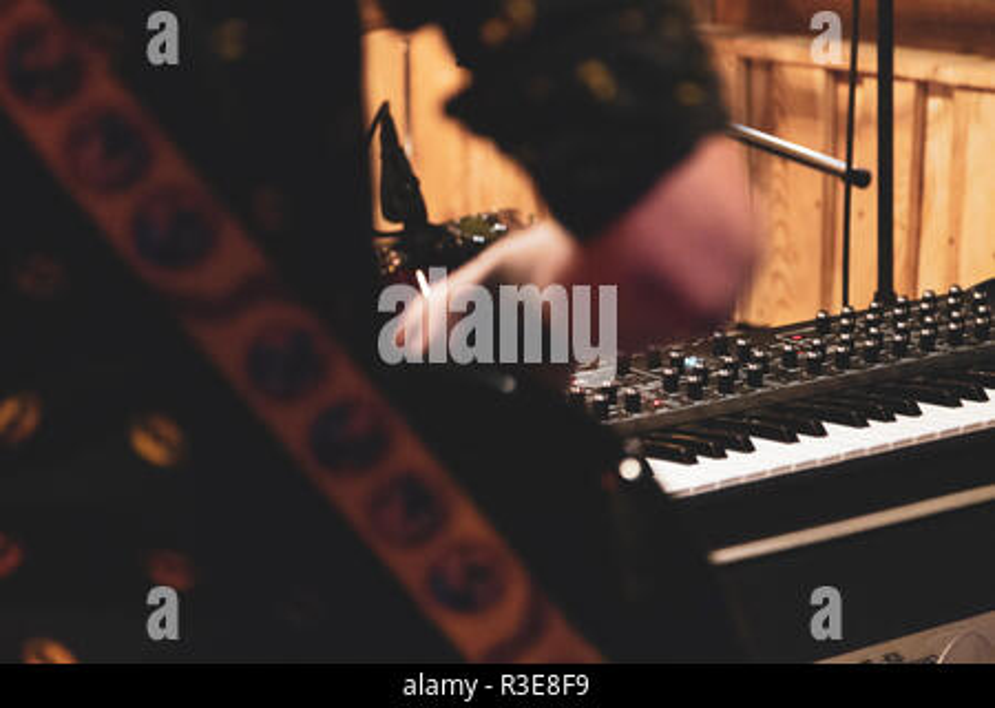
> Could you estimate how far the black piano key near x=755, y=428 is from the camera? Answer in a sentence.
The distance between the lens and the black piano key near x=755, y=428 is 210.8 centimetres.
